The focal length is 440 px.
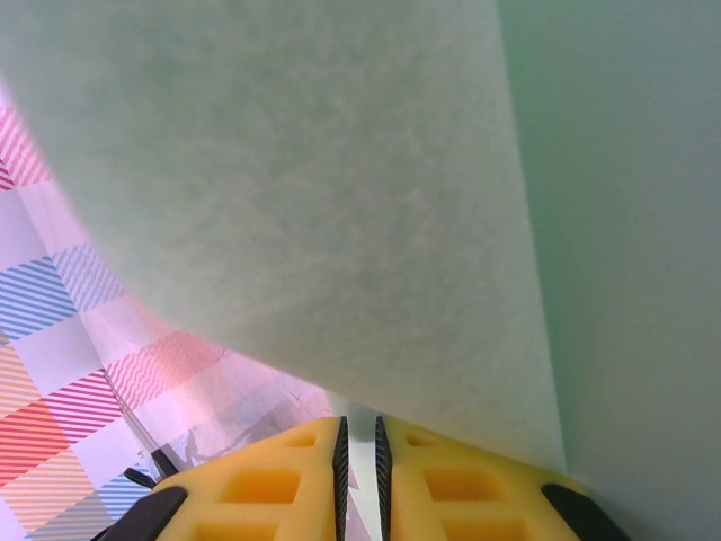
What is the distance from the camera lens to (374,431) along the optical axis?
91 millimetres

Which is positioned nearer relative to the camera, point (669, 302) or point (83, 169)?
point (669, 302)

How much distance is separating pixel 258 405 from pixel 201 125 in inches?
4.62

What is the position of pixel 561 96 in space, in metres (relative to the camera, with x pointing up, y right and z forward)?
(0.017, 0.020, 0.043)

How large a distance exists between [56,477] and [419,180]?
74.8 cm

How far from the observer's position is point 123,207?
70 mm

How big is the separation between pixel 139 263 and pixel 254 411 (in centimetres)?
10.4

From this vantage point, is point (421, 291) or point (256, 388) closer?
point (421, 291)

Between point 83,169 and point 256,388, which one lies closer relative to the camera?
point 83,169

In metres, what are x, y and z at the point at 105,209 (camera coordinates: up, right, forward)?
(0.010, -0.040, 0.070)

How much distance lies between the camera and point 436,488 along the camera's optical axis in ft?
0.227

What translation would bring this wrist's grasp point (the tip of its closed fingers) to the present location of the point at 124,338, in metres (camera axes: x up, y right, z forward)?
(-0.016, -0.179, 0.245)

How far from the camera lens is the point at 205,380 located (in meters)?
0.199

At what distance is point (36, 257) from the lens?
54.3cm

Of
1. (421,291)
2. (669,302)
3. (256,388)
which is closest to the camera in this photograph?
(669,302)

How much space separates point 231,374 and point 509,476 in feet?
0.403

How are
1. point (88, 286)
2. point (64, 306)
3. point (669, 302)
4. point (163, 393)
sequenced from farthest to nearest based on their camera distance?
point (64, 306) > point (88, 286) > point (163, 393) > point (669, 302)

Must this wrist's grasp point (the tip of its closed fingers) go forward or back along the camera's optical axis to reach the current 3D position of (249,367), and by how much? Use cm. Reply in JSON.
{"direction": "forward", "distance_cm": 5.5}

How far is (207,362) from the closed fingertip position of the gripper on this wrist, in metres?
0.111

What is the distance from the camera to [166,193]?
0.222ft

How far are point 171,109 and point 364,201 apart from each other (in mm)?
30

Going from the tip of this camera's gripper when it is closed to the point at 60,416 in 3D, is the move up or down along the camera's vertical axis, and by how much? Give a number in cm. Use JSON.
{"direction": "down", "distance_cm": 16.0}

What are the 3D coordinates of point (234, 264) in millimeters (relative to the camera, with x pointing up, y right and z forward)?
(1, -19, 72)

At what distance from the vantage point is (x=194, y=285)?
0.075m

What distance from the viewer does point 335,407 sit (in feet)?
0.302

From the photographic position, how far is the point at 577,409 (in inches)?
2.27
